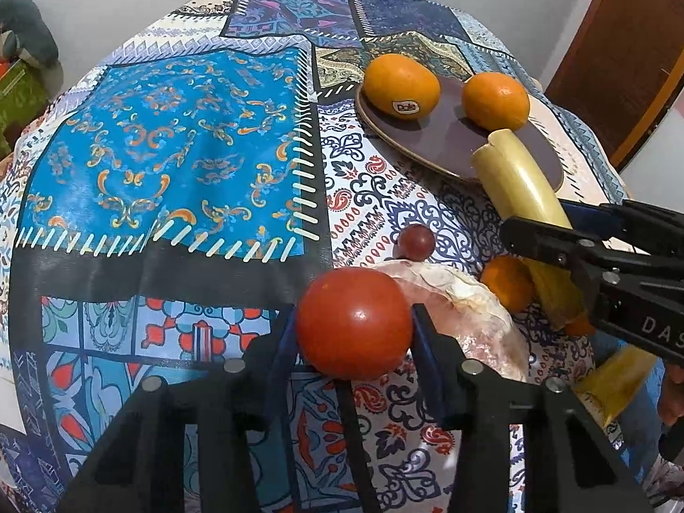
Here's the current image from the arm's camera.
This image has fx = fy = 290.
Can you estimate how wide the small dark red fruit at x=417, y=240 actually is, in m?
approximately 0.020 metres

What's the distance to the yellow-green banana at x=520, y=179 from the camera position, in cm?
approximately 13.0 centimetres

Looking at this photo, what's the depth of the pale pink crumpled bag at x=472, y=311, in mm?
approximately 128 millimetres

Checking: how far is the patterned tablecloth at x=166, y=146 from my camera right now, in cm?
approximately 15.3 centimetres

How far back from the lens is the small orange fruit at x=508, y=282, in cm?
approximately 13.8 centimetres

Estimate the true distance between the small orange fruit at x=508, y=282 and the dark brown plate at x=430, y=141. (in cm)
approximately 12.9 centimetres

